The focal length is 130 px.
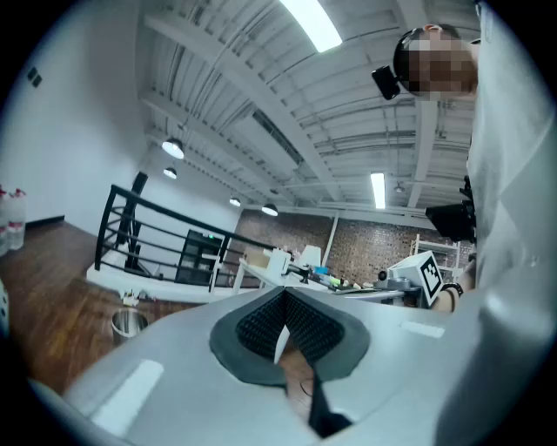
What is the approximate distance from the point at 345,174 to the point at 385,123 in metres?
1.587

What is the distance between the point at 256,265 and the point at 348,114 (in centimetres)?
237.6

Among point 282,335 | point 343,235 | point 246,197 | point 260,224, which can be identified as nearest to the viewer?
point 282,335

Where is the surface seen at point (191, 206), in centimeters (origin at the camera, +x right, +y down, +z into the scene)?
(-430.8, -70.4, 550.2)

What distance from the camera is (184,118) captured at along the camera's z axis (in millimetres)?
2099

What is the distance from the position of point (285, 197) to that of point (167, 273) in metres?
5.968

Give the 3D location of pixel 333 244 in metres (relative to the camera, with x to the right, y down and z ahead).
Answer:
(1.558, 0.685, 3.825)

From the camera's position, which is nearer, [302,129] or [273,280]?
[273,280]

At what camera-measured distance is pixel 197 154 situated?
4016 millimetres

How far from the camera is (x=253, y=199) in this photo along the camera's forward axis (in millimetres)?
6728

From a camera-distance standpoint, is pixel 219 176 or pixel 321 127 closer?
pixel 321 127

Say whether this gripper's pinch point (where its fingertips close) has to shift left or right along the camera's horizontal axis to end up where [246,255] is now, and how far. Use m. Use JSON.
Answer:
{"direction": "left", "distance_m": 0.381}

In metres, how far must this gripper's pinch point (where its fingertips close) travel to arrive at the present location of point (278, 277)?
1.111

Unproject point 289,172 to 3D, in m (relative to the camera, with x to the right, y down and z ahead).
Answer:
(0.168, -1.183, 3.024)

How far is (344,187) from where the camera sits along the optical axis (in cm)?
343.2

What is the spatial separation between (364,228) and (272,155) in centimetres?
309.9

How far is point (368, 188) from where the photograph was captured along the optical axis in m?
3.036

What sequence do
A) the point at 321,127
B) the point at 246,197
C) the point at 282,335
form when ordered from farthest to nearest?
the point at 246,197, the point at 321,127, the point at 282,335

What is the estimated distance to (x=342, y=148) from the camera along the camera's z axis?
2197 mm

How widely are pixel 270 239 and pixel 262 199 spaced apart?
2.055 meters

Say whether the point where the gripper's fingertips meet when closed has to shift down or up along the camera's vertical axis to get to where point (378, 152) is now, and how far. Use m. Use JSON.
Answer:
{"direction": "up", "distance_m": 1.297}

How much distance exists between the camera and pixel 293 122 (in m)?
1.911

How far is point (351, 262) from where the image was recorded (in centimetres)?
334.3

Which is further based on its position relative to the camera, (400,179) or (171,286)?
(400,179)

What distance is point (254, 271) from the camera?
1.200 m

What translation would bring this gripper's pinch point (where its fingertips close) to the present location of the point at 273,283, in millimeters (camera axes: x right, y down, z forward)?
(-78, 449, 904)

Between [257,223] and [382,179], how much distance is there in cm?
566.1
